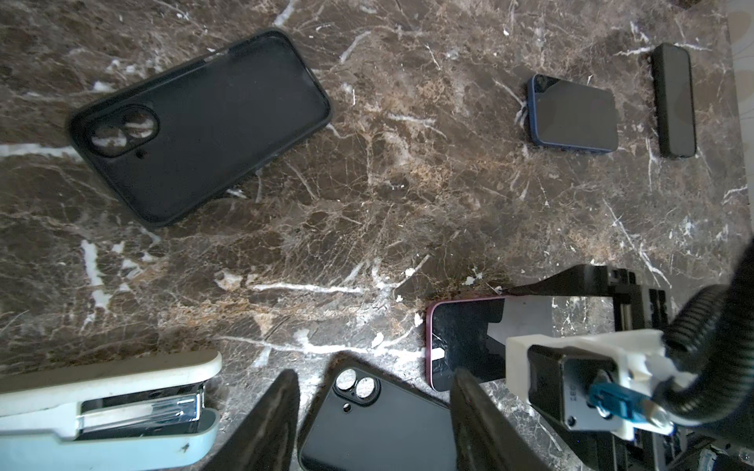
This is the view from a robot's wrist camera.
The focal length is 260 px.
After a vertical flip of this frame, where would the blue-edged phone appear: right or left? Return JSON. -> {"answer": "right"}
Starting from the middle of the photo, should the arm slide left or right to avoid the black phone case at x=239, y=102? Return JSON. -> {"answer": "right"}
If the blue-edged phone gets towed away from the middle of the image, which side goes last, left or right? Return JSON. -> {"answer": "left"}
